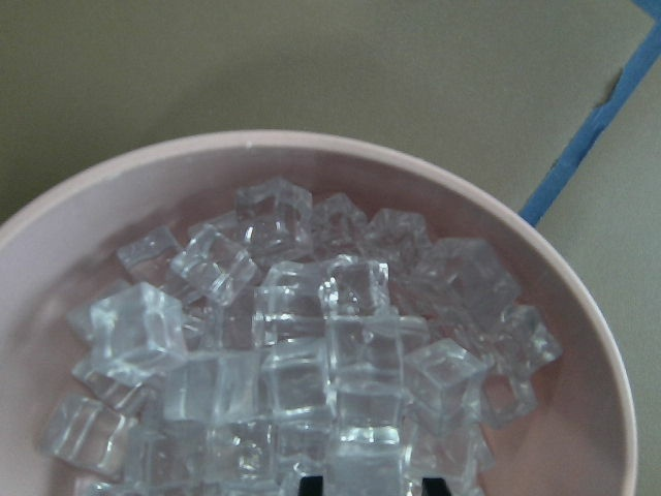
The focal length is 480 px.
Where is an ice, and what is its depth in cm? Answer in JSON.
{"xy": [86, 434], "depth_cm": 17.6}
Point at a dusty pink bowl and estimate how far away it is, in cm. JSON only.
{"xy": [572, 448], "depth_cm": 15.3}
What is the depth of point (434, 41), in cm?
20.1
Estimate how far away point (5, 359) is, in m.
0.150
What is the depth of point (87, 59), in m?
0.197
